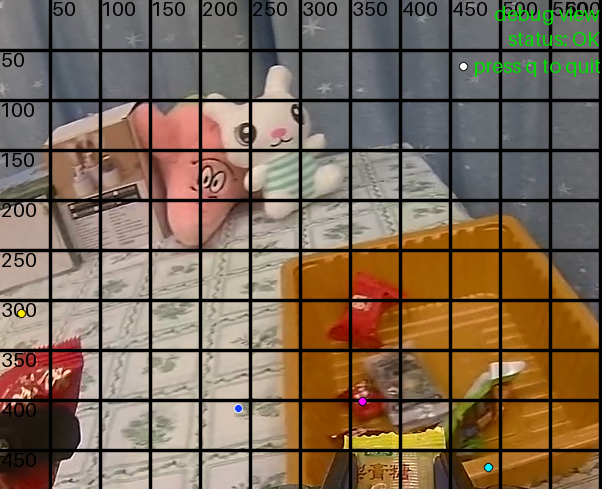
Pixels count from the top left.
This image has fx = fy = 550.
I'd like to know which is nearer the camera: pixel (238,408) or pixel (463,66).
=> pixel (238,408)
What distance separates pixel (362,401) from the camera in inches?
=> 15.5
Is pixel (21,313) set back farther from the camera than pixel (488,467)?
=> Yes
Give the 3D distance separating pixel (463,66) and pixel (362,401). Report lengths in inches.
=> 26.6
